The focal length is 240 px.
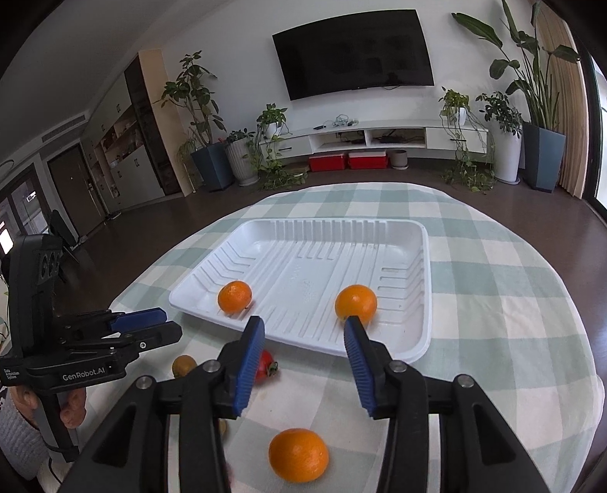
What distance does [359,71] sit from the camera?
178.9cm

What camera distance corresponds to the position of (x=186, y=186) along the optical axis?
115.36 inches

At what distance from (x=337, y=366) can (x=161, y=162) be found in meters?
3.581

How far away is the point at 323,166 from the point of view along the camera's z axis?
2316 millimetres

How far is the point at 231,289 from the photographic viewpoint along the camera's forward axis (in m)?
0.231

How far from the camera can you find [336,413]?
0.444 ft

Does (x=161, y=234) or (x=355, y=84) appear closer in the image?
(x=355, y=84)

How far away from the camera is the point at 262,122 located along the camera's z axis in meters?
2.209

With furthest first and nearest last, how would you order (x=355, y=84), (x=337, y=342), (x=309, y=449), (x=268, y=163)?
(x=268, y=163) → (x=355, y=84) → (x=337, y=342) → (x=309, y=449)

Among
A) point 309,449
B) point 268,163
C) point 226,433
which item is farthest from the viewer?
point 268,163

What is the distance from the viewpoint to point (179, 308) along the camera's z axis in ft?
0.725

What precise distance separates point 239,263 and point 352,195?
24.8 centimetres

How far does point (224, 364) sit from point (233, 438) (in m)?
0.119

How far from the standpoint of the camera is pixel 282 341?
0.542 ft

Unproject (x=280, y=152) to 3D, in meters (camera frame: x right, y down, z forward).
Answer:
(-0.231, -0.972, 2.311)

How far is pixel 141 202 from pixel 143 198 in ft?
0.470

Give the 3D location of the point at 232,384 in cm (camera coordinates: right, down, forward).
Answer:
(-2.3, 4.3, 6.3)

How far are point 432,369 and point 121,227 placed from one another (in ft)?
13.657

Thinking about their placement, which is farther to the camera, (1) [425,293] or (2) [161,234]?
(2) [161,234]

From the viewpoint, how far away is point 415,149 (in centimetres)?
195.5

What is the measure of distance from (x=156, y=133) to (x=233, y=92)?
1.207 meters

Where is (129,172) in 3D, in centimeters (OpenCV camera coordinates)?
(-295.9, -132.3, 311.2)
